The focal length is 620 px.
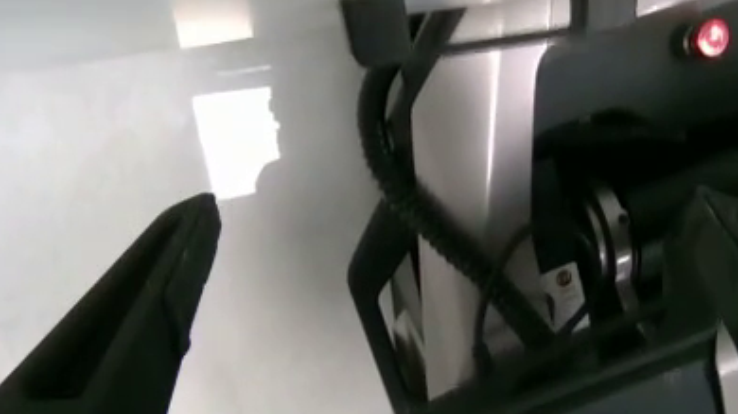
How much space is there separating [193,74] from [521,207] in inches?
12.48

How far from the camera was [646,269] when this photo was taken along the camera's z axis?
46.6 cm

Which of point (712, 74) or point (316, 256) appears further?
point (316, 256)

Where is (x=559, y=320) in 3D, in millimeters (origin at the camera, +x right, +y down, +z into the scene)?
(143, 86, 454)

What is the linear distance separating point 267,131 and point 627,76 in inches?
12.50

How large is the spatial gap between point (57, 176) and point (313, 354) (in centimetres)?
29.4

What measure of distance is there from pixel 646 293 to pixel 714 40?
0.191 metres

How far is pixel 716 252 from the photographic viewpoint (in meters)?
0.111

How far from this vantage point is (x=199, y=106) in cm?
56.9

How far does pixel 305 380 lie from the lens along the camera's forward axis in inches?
25.99

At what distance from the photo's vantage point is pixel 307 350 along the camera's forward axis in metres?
0.651

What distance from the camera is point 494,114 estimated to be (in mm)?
390

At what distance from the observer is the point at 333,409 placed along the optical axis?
675 millimetres

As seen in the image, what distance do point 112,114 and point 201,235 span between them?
0.488 meters

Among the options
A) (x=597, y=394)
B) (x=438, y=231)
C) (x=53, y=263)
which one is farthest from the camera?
(x=53, y=263)

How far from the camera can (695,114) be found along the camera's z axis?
0.423 metres

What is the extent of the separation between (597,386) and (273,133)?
440 mm

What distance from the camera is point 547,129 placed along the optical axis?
1.336 feet

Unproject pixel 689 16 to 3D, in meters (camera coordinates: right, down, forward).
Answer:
(0.208, -0.124, 0.399)

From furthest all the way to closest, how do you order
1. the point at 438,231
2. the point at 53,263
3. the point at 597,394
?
the point at 53,263 > the point at 438,231 > the point at 597,394

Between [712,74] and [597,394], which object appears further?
[712,74]

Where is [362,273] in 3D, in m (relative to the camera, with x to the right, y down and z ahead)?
(-0.004, 0.046, 0.428)

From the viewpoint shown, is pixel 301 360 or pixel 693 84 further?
pixel 301 360
